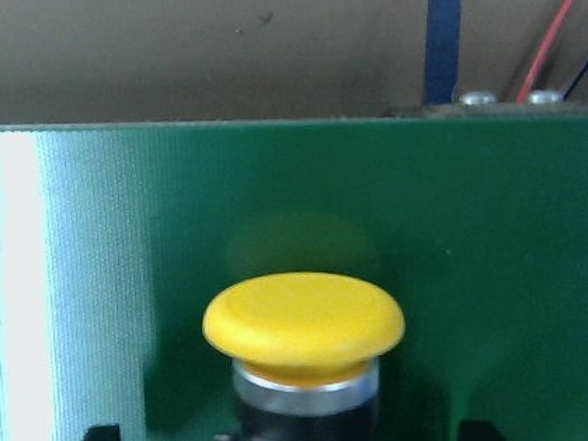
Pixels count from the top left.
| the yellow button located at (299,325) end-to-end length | 4.1 cm |
